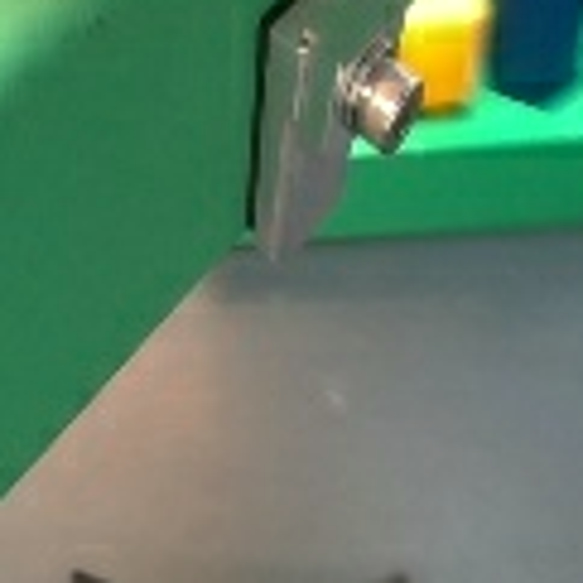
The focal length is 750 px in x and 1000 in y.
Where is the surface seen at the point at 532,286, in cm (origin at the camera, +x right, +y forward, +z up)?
(12.3, 41.2, 0.2)

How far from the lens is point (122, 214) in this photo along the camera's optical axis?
0.103m

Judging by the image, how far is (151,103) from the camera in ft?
0.319

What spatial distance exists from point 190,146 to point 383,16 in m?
0.033

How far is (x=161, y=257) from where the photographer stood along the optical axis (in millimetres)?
116

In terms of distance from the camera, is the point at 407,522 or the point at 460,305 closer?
the point at 407,522

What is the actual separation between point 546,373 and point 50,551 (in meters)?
0.250

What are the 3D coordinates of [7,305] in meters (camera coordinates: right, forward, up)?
(-0.036, 0.092, -0.001)

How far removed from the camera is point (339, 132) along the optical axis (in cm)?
12.3

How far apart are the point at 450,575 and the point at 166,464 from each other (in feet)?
0.449

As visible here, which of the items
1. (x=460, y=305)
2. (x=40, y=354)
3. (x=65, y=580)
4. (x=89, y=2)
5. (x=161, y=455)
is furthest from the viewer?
(x=460, y=305)

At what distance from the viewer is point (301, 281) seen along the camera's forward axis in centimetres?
42.1

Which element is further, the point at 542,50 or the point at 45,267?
the point at 542,50

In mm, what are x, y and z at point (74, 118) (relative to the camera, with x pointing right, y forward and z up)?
(-26, 87, 16)

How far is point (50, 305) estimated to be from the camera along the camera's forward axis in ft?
0.324

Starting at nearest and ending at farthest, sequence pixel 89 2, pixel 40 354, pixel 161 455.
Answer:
1. pixel 89 2
2. pixel 40 354
3. pixel 161 455

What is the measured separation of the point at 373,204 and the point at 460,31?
0.083m

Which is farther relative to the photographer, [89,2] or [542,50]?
[542,50]

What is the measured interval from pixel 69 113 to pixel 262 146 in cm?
4.2

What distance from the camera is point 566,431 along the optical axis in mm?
372

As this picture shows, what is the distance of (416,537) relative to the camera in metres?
0.350

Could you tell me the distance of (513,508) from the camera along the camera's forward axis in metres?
0.356

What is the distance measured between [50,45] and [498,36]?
1.139 feet
